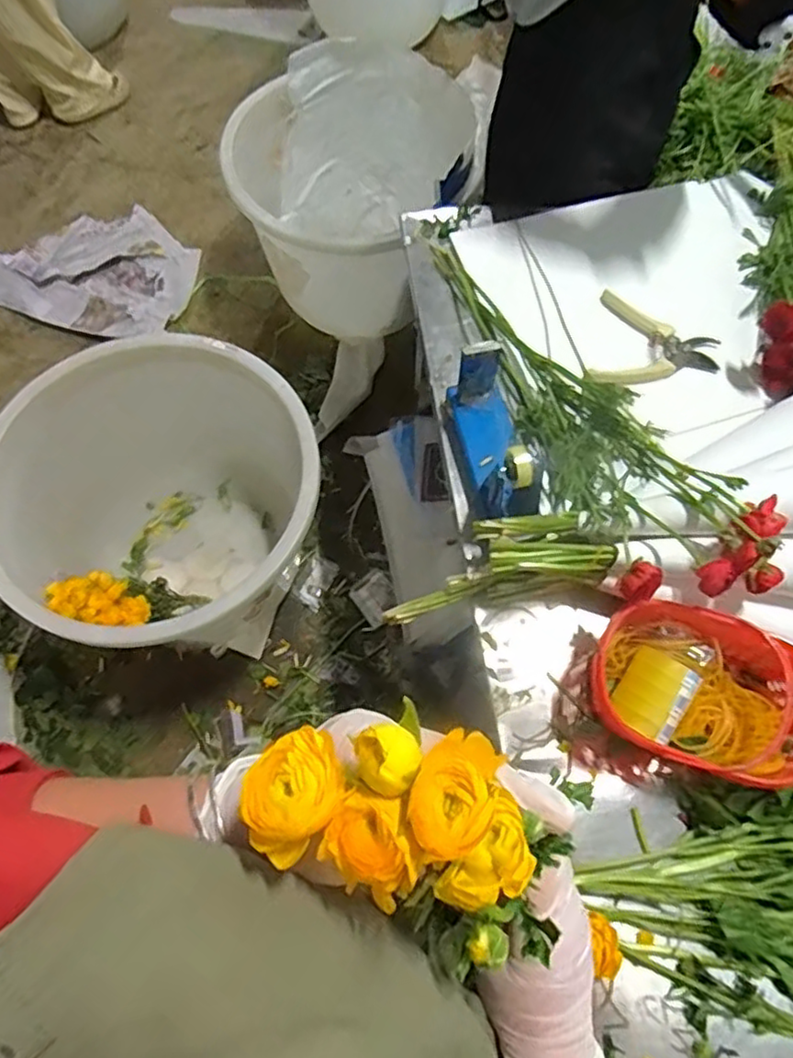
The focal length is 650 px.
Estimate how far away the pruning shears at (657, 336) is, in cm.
80.7
